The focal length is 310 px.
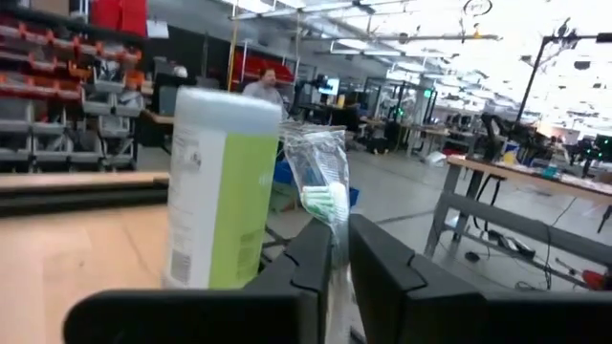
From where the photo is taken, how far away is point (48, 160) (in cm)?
170.2

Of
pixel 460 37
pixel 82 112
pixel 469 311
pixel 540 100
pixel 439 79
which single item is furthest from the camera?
pixel 439 79

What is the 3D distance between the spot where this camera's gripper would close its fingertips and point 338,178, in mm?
17

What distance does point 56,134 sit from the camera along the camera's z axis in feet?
5.535

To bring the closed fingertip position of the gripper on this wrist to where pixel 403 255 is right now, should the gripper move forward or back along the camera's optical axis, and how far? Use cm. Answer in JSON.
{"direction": "back", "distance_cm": 3.6}

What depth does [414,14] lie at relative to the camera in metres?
4.863

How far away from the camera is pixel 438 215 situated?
2.433m

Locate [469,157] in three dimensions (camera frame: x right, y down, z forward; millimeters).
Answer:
(1227, -128, 2328)

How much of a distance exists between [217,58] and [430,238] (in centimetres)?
364.5

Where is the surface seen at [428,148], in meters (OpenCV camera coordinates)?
(2.150, -0.449, 5.443)

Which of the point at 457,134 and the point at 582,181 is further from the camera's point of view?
the point at 457,134

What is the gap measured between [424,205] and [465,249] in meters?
0.867

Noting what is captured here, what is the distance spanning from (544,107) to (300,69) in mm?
3426

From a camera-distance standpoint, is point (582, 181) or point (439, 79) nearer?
point (582, 181)

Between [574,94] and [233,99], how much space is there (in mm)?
4650

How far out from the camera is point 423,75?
17.161ft

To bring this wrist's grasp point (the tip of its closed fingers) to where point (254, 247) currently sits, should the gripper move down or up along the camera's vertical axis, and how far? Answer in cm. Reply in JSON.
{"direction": "down", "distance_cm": 6.2}

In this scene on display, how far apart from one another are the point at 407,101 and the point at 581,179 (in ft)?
11.897

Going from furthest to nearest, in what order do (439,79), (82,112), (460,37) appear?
(439,79)
(460,37)
(82,112)

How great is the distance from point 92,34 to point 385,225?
251.4 cm

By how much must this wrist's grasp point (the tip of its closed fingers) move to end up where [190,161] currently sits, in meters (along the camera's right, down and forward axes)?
(-0.117, -0.030, 0.173)

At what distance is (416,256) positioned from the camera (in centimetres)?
7.2

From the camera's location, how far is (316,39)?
5211 millimetres

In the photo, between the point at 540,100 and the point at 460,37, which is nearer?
the point at 540,100

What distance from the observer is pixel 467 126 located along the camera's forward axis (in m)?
5.104

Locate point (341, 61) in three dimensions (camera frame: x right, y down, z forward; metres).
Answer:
(0.603, -1.956, 5.360)

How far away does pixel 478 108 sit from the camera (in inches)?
194.53
